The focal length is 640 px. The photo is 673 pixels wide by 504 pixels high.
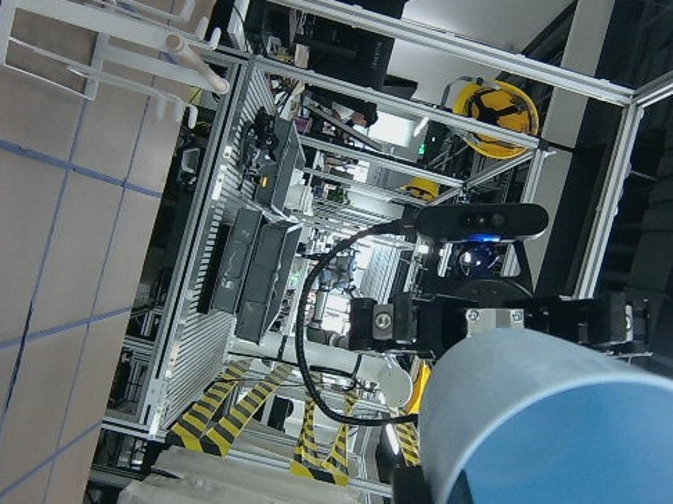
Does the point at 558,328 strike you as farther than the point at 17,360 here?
No

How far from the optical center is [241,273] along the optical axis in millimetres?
2347

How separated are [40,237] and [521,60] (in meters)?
0.984

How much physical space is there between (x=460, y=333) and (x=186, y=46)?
45.8 cm

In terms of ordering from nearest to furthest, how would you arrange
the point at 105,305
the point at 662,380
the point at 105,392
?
the point at 662,380, the point at 105,305, the point at 105,392

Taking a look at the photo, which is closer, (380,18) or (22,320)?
(22,320)

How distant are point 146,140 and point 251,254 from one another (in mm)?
1231

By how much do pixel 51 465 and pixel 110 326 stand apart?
265 millimetres

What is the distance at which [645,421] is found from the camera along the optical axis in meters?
0.171

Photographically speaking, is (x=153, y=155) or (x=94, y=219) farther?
(x=153, y=155)

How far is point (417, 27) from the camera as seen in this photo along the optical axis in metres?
1.359

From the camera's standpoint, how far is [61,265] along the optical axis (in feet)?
3.126

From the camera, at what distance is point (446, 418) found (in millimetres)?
155

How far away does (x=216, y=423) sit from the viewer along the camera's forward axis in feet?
7.890

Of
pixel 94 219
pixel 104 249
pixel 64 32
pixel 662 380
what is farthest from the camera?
pixel 104 249

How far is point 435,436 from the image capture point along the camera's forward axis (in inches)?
6.08

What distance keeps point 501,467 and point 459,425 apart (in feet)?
0.254

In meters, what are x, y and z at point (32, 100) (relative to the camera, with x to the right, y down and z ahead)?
(-0.340, -0.170, 0.750)

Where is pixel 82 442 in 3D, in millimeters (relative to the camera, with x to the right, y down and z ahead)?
(-494, 372, 1272)

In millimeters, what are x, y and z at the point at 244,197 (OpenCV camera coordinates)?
(-337, -200, 2396)

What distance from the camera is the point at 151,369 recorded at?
1900 mm

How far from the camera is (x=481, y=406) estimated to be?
0.142m

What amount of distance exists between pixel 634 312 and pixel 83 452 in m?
1.235
